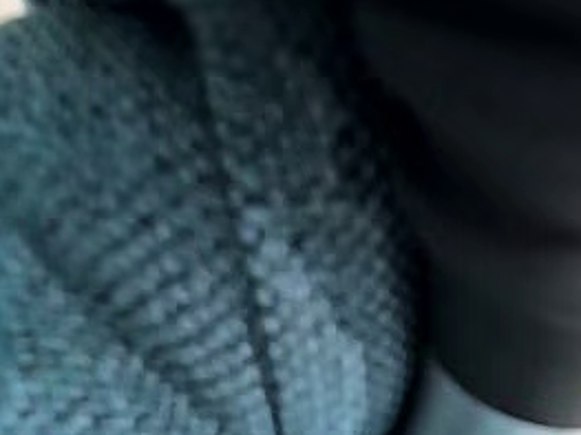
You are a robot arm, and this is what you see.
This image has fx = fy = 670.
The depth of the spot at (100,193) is 6.6 cm.
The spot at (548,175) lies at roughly 5.6 cm from the camera.
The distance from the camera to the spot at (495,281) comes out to 6.3 cm.
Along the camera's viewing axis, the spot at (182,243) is 6.5 cm out.
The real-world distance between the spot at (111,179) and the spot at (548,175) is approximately 4.0 cm.
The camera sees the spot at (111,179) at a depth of 6.6 cm.
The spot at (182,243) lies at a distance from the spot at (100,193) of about 0.9 cm.
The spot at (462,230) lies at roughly 6.4 cm from the camera.
